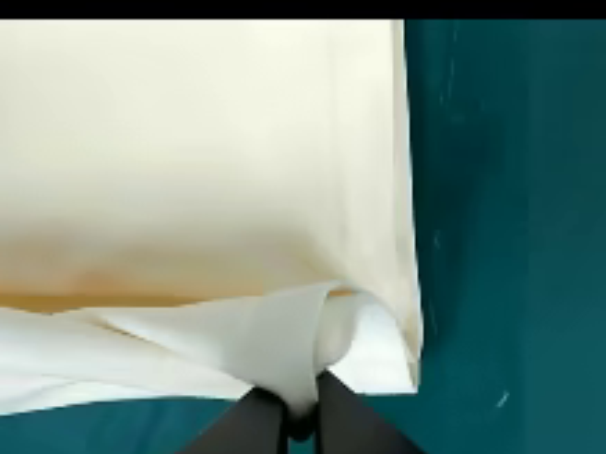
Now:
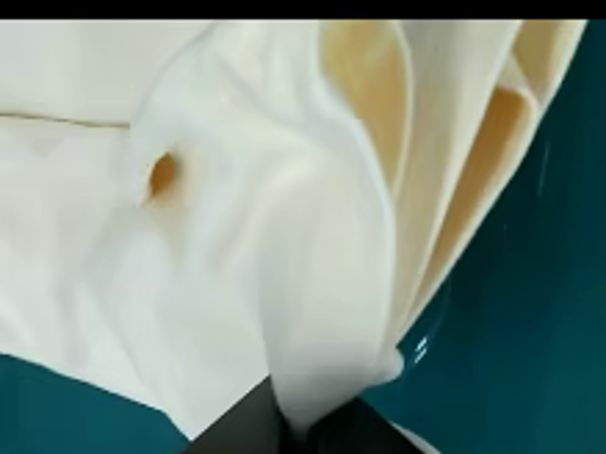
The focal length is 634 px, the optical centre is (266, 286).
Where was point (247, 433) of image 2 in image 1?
on the gripper
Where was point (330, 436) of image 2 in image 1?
on the gripper
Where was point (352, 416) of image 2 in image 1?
on the gripper
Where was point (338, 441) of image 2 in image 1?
on the gripper
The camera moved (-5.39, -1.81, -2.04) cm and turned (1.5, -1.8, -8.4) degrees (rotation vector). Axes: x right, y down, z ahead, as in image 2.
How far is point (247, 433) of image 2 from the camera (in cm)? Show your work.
In image 1: it moves with the camera, so can't triangulate
Estimated depth ~ 12.5 cm
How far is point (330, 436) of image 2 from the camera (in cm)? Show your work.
In image 1: it moves with the camera, so can't triangulate
Estimated depth ~ 12.7 cm
